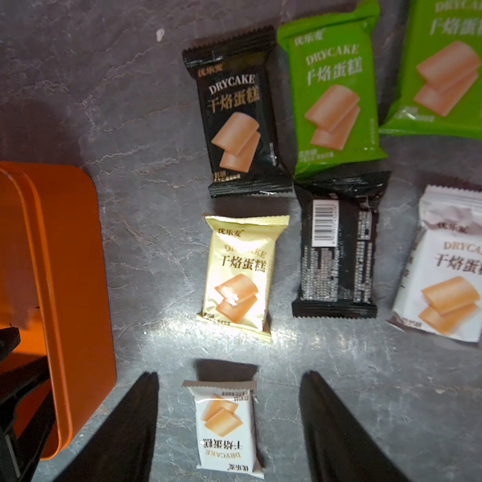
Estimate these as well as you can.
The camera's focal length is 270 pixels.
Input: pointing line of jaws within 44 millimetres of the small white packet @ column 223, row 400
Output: nope
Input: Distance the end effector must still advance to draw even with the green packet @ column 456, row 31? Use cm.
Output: 10.1 centimetres
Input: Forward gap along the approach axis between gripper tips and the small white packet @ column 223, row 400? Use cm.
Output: 6.6 centimetres
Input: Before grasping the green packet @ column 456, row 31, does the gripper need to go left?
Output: nope
